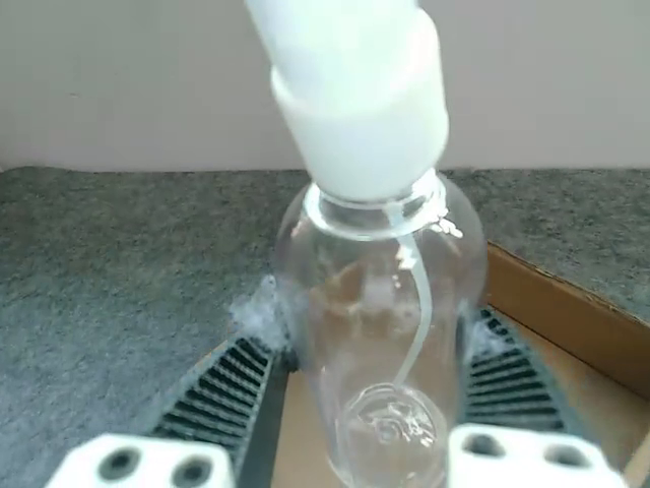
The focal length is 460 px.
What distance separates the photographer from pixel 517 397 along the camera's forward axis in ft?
0.300

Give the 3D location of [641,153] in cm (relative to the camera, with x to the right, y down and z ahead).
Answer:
(22.3, -6.4, 32.4)

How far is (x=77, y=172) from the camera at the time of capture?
453 mm

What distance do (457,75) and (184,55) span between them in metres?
0.201

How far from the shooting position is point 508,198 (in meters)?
0.323

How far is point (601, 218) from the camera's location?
0.295 metres

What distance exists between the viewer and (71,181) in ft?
1.449

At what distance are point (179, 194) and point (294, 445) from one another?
250 millimetres

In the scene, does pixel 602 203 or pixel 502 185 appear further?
pixel 502 185

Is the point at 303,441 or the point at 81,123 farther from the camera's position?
the point at 81,123

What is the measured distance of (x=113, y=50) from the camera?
35.6 cm

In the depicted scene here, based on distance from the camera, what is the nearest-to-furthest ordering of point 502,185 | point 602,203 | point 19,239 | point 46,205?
point 602,203 → point 502,185 → point 19,239 → point 46,205

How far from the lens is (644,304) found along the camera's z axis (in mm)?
246

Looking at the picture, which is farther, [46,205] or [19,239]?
[46,205]

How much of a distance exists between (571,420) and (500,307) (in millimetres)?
177

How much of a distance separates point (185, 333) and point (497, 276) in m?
0.185

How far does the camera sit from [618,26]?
274 mm

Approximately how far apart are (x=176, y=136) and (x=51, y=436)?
25.0 cm

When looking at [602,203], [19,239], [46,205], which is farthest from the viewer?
[46,205]

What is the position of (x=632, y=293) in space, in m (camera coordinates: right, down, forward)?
(0.169, 0.027, 0.252)

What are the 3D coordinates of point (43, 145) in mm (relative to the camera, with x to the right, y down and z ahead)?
(-271, -94, 443)

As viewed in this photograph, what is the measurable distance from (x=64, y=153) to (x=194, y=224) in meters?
0.183

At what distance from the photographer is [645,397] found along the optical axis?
20.5 centimetres
